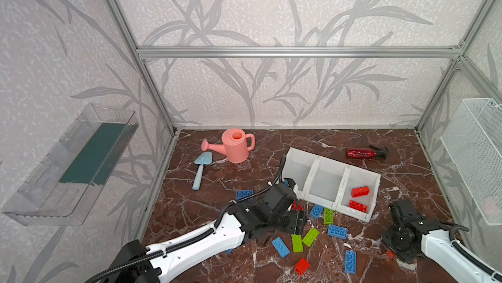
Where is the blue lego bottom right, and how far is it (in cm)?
(351, 256), 84.0 cm
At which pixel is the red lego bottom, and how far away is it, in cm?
(302, 265), 81.6 cm
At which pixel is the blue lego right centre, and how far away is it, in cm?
(334, 231), 89.7 cm
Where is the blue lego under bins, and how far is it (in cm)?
(317, 210), 94.6 cm
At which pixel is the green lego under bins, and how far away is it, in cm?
(328, 213), 93.5 cm
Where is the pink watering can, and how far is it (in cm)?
(237, 145), 102.6 cm
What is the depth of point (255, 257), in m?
0.858
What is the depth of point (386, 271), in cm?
83.8
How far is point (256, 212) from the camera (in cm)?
62.4
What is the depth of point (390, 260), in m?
0.852
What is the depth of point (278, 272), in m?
0.826
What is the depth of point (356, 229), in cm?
92.1
